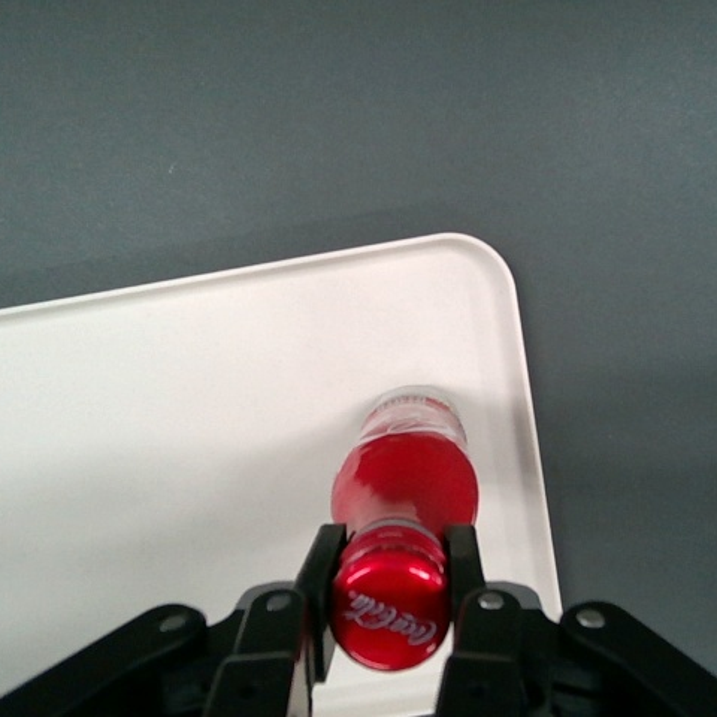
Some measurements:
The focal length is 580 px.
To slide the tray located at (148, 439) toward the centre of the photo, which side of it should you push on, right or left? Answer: left
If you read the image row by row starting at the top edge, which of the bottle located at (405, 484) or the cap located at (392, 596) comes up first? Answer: the bottle
